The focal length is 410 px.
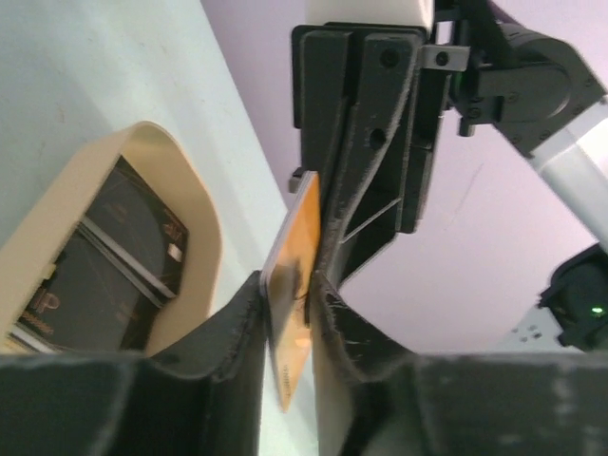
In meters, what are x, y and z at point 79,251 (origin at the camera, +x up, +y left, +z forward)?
(-0.011, 0.105, 0.186)

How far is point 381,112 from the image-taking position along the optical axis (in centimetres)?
16.9

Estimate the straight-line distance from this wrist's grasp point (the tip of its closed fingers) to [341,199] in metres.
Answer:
0.043

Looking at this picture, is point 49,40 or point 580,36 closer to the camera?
point 49,40

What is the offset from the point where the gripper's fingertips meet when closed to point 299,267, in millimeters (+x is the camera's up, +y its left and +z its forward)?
(4, -4, 4)

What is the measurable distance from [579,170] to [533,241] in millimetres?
492

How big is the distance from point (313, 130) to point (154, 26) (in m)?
0.263

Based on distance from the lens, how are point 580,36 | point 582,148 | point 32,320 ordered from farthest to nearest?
point 580,36
point 582,148
point 32,320

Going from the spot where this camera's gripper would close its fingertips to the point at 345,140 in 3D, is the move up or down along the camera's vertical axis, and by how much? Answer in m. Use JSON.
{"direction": "up", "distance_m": 0.056}

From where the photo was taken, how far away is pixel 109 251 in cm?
20.4

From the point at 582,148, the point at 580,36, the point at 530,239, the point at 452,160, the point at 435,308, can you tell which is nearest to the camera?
the point at 582,148

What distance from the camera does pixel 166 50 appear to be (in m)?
0.367

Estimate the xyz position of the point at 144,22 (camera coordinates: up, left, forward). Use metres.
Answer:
(0.175, 0.135, 0.341)

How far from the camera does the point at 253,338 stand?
8.5 cm

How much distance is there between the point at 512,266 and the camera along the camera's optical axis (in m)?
0.749

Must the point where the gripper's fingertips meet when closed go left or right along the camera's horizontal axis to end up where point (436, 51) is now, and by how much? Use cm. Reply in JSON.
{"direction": "right", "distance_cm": 6.2}

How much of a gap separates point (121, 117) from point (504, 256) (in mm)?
684

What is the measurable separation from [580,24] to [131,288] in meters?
0.633

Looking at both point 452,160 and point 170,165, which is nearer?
point 170,165

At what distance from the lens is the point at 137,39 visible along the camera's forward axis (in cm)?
32.2

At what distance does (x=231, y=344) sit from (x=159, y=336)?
0.537 ft

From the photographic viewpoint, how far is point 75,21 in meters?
0.252

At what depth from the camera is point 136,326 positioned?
0.214m

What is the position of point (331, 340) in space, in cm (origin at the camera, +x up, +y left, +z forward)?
(-2.3, -0.5, 8.3)

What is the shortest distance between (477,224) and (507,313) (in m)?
0.220

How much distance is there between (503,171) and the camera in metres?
0.658
